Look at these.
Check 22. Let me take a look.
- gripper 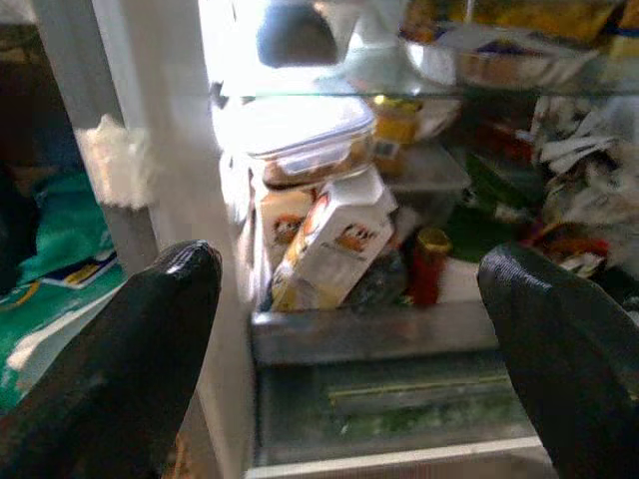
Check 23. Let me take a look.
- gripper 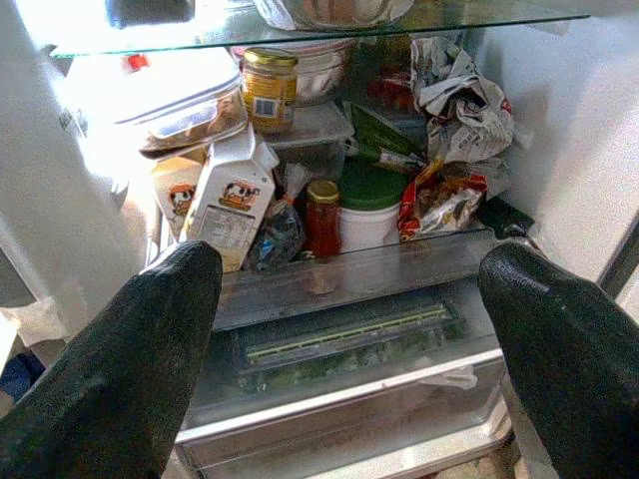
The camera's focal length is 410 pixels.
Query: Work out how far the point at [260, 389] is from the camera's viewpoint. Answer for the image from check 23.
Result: About 49.4 cm
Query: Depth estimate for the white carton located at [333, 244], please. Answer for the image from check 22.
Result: About 41.6 cm
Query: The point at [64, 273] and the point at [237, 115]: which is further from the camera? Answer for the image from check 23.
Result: The point at [237, 115]
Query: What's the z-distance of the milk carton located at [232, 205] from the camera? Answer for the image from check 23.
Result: About 42.3 cm
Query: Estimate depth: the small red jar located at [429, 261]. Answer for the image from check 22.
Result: About 45.5 cm
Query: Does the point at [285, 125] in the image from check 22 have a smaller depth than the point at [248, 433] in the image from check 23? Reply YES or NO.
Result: YES
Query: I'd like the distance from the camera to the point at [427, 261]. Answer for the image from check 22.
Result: About 45.5 cm
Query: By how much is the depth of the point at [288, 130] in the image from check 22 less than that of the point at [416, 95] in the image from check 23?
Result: 12.7 cm
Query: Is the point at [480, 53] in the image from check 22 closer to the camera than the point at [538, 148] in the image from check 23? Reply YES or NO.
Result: YES
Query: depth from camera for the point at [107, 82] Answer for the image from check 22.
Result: About 17.3 cm
